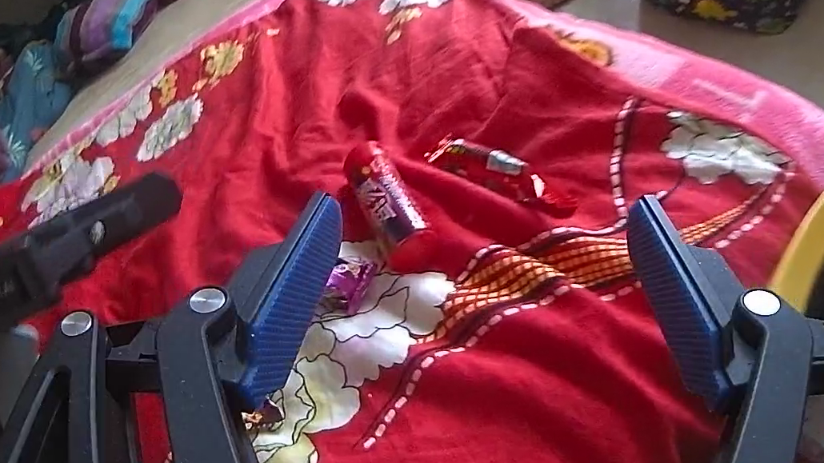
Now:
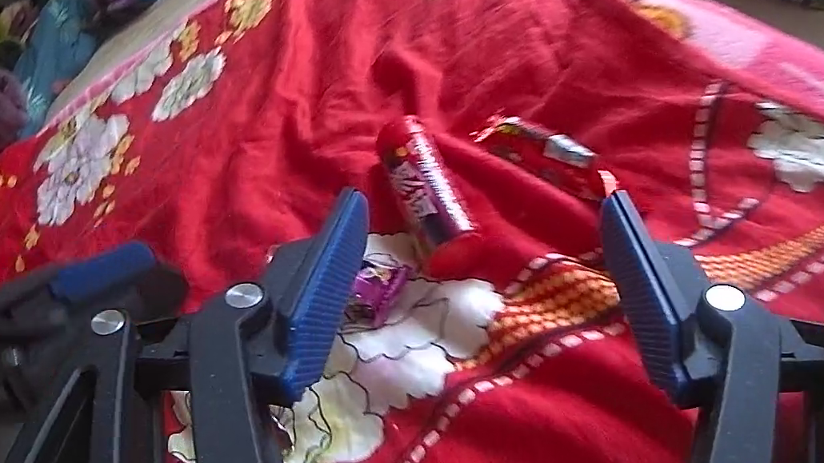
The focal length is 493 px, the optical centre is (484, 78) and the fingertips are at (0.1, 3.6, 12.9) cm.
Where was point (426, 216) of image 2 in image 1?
[387, 220]
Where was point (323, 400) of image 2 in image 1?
[308, 379]
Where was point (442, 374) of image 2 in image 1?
[406, 347]
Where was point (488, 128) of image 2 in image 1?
[438, 150]
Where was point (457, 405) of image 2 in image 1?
[420, 370]
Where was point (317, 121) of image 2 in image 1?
[292, 153]
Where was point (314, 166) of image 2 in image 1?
[291, 190]
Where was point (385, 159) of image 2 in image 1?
[352, 179]
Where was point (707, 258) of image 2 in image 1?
[624, 241]
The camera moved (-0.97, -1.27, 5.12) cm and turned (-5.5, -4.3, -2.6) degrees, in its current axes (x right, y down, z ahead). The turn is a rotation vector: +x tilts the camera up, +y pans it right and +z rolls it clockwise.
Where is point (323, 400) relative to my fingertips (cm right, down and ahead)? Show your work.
Same point in image 1: (308, 379)
Lens distortion: noticeable, but triangulation still works here
With the camera's turn undone = (308, 379) rotated by (5.5, 4.3, 2.6) degrees = (345, 305)
Disparity in y = 305 - 400 = -95 px
Pixels from centre = 305 - 78 = 227 px
Depth = (focal length · move down - pixels from centre · move ahead) / disparity = (493 · (-1.27) - 227 · 5.12) / (-95) = (-626.11 - 1162.24) / (-95) = -1788.35 / (-95) = 18.8 cm
Right of the camera ≈ -7.7 cm
Down from the camera ≈ 15.4 cm
From the fingertips = (right, down, depth) - fingertips = (-7.7, 15.4, 18.8) - (0.1, 3.6, 12.9) = (-7.8, 11.8, 5.9) cm
Is that point where the fingertips would close? no
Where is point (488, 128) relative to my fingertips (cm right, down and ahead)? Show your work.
Same point in image 1: (438, 150)
Lens distortion: small
With the camera's turn undone = (438, 150) rotated by (5.5, 4.3, 2.6) degrees = (473, 101)
Disparity in y = 101 - 128 = -27 px
Pixels from centre = 101 - 78 = 23 px
Depth = (focal length · move down - pixels from centre · move ahead) / disparity = (493 · (-1.27) - 23 · 5.12) / (-27) = (-626.11 - 117.76) / (-27) = -743.87 / (-27) = 27.6 cm
Right of the camera = (x - centre x) · depth / focal length = (488 - 484) · 27.6 / 493 = 0.2 cm
Down from the camera = (y - centre y) · depth / focal length = (128 - 78) · 27.6 / 493 = 2.8 cm
From the fingertips = (right, down, depth) - fingertips = (0.2, 2.8, 27.6) - (0.1, 3.6, 12.9) = (0.1, -0.8, 14.7) cm
Is that point where the fingertips would close? no
